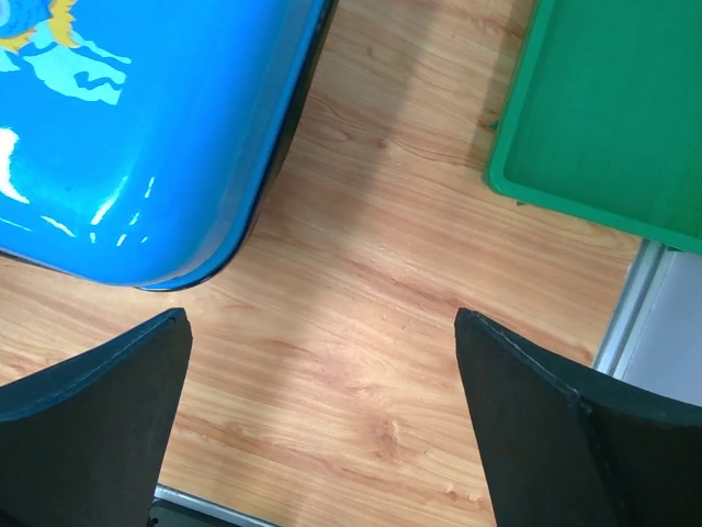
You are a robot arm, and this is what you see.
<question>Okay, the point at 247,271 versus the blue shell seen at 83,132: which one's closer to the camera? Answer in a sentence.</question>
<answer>That's the blue shell seen at 83,132.</answer>
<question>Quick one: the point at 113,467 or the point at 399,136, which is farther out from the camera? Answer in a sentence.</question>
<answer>The point at 399,136 is further.</answer>
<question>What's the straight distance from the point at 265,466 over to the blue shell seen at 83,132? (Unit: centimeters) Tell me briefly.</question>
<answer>approx 34.8 cm</answer>
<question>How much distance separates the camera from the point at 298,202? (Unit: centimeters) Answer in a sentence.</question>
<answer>It's roughly 42.6 cm from the lens.</answer>
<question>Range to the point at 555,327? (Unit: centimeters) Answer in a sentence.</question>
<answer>I'd say 45.2 cm.</answer>
